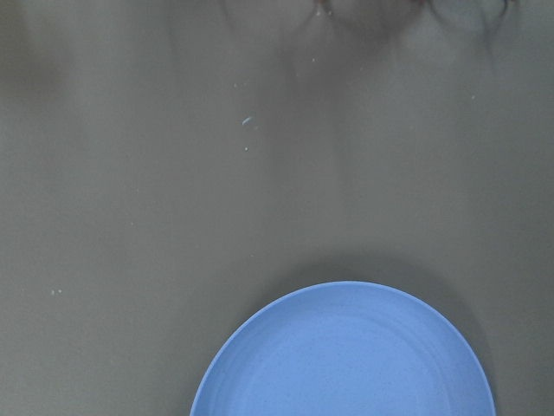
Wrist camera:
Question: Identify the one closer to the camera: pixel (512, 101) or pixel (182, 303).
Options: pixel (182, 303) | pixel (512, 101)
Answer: pixel (182, 303)

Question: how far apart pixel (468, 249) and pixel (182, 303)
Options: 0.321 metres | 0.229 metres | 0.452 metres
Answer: 0.229 metres

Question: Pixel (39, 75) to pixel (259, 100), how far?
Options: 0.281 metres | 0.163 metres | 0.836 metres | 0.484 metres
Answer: 0.163 metres

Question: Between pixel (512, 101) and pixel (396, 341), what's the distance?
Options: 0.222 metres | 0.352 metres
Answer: 0.222 metres

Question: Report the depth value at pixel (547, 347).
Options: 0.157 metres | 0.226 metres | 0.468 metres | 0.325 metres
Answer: 0.325 metres

